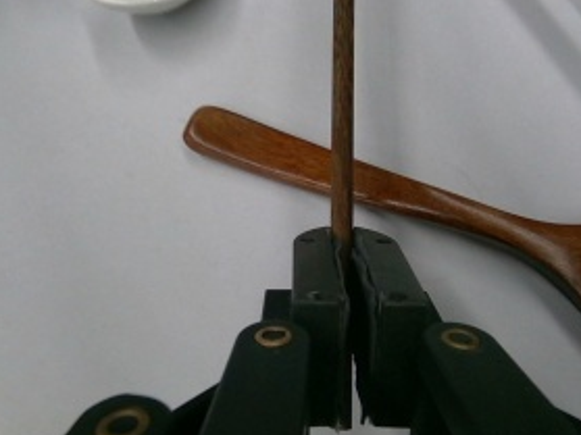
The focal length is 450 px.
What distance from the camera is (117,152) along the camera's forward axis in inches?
5.97

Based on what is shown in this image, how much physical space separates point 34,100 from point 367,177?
0.123 metres

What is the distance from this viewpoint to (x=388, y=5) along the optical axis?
155mm

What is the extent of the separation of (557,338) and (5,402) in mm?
154

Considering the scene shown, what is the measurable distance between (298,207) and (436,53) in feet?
0.221

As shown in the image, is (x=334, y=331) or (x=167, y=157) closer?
(x=334, y=331)

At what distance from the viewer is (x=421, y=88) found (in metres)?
0.143

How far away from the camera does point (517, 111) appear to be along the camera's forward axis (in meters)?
0.136

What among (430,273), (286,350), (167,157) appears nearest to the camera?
(286,350)

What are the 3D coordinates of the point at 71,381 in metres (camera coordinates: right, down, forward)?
(-0.063, 0.047, 0.129)

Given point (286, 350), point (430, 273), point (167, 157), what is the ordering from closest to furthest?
point (286, 350), point (430, 273), point (167, 157)

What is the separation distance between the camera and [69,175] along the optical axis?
15.1 cm

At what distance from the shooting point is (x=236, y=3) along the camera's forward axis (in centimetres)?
16.5

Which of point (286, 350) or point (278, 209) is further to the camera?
point (278, 209)

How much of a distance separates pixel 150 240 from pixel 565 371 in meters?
0.120

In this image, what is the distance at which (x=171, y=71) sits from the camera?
15.9 centimetres

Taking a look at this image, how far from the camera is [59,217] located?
0.482 feet

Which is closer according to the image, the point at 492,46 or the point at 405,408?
the point at 405,408

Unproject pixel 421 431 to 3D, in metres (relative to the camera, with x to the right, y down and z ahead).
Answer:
(0.020, 0.033, 0.068)

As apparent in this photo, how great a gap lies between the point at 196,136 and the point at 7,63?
0.089 m

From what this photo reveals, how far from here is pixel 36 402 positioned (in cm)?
12.8

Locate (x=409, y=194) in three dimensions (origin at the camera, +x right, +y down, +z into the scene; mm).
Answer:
(33, -6, 124)
